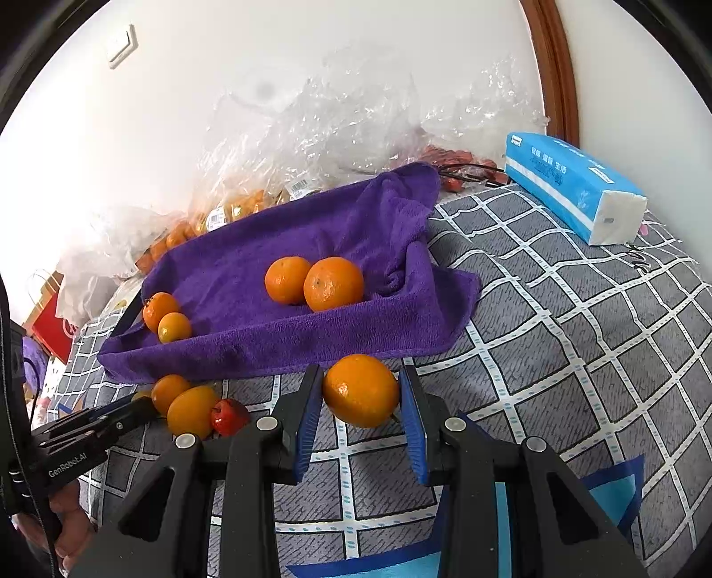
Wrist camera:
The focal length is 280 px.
Query: Any idea how wide the larger orange @ x=361, y=390 is in millimeters?
Result: 32 millimeters
Query: How much distance separates the camera from the larger orange @ x=361, y=390 in millimeters?
Result: 100 millimeters
